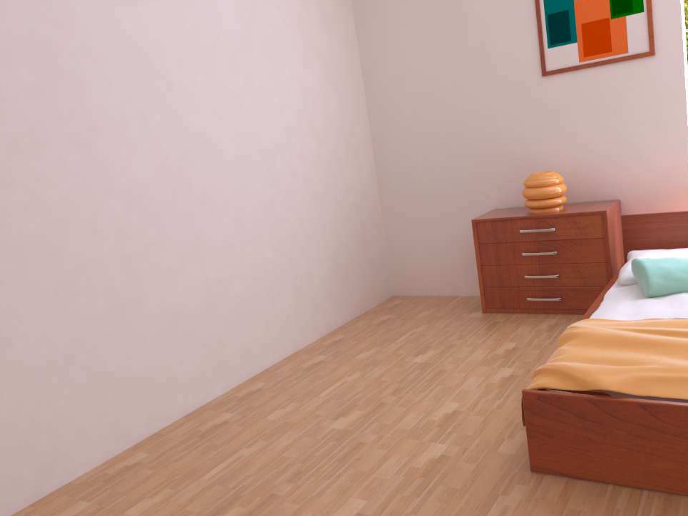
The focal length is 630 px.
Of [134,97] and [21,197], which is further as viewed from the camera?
[134,97]

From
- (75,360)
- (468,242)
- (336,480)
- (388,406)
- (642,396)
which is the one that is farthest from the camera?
(468,242)

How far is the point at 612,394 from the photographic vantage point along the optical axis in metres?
2.04

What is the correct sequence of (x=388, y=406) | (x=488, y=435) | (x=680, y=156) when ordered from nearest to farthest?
(x=488, y=435) < (x=388, y=406) < (x=680, y=156)

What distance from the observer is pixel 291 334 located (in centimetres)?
389

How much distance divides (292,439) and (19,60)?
191 centimetres

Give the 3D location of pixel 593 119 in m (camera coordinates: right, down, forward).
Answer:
(1.54, -0.85, 3.89)

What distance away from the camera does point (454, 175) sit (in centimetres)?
446

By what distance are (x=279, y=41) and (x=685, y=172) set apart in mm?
2536

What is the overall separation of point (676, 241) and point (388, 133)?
2065mm

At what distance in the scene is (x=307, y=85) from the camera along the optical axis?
162 inches

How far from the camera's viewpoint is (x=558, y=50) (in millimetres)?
3906

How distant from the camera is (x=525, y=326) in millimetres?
3743

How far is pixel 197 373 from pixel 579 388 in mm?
1924

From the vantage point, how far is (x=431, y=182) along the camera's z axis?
457 cm

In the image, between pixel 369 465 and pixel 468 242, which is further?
pixel 468 242

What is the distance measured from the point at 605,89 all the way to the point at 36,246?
324 centimetres

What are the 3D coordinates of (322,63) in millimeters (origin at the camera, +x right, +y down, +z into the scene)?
(-144, -1309, 4258)

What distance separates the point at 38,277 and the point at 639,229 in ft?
10.3

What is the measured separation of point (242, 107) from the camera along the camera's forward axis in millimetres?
3582

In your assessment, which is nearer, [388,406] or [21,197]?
[21,197]

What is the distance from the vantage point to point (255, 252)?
3640mm

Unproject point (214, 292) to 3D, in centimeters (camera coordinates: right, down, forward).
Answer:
(-69, 18, 336)
